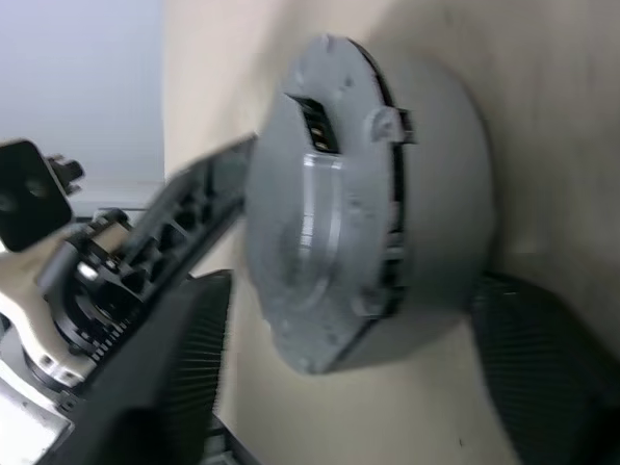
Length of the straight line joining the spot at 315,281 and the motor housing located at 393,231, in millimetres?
25 millimetres.

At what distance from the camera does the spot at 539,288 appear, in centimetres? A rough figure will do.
8 centimetres.

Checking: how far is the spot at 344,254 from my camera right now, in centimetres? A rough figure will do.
9 centimetres.

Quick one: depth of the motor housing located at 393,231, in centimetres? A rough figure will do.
7 centimetres.

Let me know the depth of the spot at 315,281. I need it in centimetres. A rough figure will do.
9 centimetres.

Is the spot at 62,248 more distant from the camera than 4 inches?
Yes.

